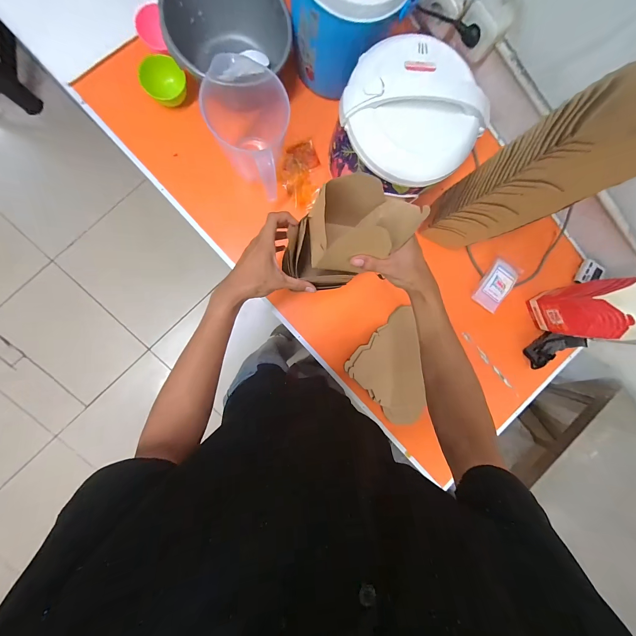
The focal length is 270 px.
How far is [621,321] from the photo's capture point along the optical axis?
1.873ft

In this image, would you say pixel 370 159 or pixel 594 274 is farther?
pixel 594 274

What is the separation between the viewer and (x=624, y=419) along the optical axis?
3.053 ft

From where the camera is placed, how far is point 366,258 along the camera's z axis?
0.395m

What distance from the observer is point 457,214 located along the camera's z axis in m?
0.568

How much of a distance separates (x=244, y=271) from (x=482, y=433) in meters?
0.427

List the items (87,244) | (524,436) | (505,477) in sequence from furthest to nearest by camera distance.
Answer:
(524,436), (87,244), (505,477)

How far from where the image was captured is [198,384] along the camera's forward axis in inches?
15.36

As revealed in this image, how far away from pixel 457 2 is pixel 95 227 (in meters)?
1.514

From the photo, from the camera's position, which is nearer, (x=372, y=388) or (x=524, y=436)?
(x=372, y=388)

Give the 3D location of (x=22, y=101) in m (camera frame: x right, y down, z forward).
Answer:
(-1.257, -0.921, 1.169)

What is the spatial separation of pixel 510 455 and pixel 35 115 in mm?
2979

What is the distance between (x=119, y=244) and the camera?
1348 mm

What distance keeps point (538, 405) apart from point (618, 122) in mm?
1620

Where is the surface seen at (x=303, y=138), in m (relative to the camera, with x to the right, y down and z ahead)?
(-0.035, -0.444, 0.679)

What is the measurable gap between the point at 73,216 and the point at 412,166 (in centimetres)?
176.5

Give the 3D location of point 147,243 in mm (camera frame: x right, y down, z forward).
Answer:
(-879, -383, 1415)

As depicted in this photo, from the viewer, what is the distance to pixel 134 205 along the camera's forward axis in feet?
4.360

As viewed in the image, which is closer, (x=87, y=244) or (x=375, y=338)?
(x=375, y=338)

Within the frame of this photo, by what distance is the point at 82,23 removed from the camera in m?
0.582

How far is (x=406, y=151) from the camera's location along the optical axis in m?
0.480

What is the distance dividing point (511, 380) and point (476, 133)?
639 millimetres

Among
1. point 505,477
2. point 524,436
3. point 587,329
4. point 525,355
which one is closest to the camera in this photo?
point 505,477
